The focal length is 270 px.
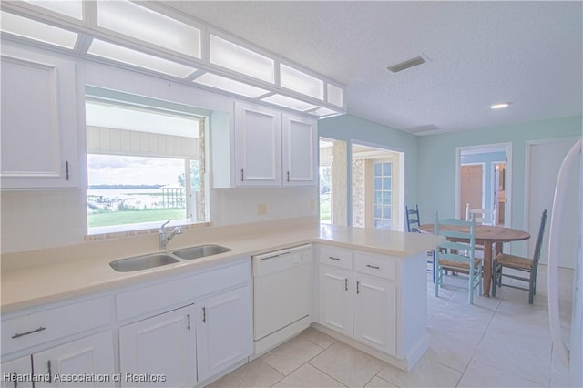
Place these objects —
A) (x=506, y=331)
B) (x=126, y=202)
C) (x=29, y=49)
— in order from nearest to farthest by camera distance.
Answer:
1. (x=29, y=49)
2. (x=506, y=331)
3. (x=126, y=202)

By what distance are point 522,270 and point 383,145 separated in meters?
2.56

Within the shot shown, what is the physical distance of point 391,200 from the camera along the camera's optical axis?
564cm

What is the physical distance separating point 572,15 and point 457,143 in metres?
3.83

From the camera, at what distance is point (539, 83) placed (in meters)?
2.81

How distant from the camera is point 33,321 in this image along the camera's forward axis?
1.19 m

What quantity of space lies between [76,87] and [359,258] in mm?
2180

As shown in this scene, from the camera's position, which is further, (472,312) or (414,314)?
(472,312)

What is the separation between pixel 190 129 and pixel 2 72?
105 inches

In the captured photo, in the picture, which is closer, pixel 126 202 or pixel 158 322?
pixel 158 322

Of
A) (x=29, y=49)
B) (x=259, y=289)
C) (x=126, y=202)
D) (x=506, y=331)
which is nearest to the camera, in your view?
(x=29, y=49)

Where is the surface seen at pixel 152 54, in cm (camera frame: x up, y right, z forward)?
(81, -81, 158)

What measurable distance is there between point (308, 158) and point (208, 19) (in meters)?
1.55

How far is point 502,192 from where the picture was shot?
7.82 m

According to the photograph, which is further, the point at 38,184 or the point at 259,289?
the point at 259,289

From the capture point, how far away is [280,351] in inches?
86.7

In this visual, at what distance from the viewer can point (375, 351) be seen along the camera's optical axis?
2105 mm

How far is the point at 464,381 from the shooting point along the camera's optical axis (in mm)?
1852

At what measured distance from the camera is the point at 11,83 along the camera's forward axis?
138cm

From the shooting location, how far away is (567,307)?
9.45 ft

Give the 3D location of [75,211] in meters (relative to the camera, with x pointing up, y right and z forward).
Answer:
(-0.11, -1.40, 1.76)

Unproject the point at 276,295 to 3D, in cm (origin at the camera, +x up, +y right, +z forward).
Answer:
(-81, -12, 217)

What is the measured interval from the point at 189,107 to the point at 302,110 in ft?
3.51
